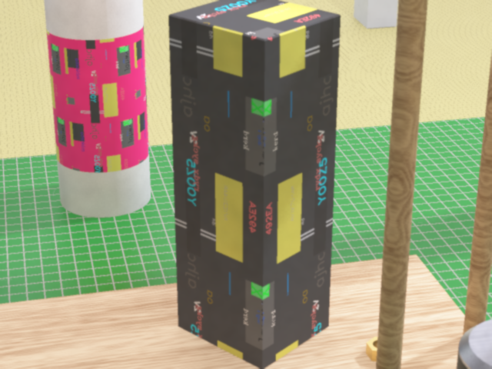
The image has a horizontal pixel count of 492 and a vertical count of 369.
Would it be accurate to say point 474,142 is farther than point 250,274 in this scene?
Yes

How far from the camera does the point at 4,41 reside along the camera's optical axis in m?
3.48

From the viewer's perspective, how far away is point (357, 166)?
95.6 centimetres

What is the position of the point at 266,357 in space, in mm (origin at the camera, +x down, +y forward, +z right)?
(108, 663, 13)

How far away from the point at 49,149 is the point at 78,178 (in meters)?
1.84

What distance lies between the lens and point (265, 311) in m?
0.65

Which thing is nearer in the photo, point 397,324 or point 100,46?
point 397,324

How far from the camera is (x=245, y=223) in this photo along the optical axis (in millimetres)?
631

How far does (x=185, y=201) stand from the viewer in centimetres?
66.3

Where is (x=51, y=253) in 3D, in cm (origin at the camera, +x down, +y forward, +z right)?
(5.2, 80.8, -14.9)

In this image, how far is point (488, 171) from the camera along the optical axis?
2.097ft

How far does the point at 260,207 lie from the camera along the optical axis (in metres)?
0.62

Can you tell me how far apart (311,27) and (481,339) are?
222mm

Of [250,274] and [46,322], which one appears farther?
[46,322]

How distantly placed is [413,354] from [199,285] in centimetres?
14.5

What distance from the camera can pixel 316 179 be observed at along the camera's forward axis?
649mm

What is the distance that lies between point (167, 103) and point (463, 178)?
2074mm
